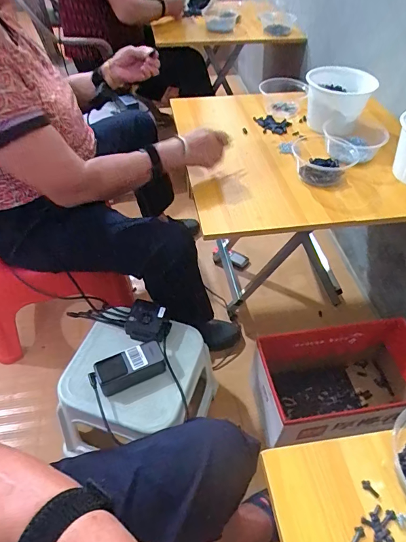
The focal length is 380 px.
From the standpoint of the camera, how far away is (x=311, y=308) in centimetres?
124.5

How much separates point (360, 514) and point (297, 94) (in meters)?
1.042

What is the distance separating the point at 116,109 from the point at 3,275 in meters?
0.863

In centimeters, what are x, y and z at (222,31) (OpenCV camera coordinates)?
(8.0, -99.6, 159.9)

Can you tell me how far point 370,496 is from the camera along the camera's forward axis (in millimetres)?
418

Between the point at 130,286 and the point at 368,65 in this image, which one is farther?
the point at 368,65

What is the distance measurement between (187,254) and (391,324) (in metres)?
0.542

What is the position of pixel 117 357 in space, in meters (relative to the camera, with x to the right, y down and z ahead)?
(-0.170, 0.171, 0.760)

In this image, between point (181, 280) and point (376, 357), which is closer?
point (181, 280)

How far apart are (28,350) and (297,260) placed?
92.6 cm

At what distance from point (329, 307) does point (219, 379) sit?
442 mm

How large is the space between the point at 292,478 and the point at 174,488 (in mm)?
133

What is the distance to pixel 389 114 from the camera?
3.375 feet

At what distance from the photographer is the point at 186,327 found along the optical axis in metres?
0.866

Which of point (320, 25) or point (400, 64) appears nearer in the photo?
point (400, 64)

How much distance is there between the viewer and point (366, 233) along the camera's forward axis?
1296mm

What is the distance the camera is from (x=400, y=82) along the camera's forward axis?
1026 millimetres

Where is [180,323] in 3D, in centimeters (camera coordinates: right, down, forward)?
(-5.1, 11.8, 86.2)

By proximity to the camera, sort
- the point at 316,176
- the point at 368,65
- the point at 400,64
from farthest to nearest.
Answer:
the point at 368,65, the point at 400,64, the point at 316,176

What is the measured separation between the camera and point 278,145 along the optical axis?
95.9 cm

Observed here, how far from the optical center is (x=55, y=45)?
1860 millimetres

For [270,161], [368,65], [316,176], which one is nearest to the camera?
[316,176]

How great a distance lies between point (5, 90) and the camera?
2.211ft
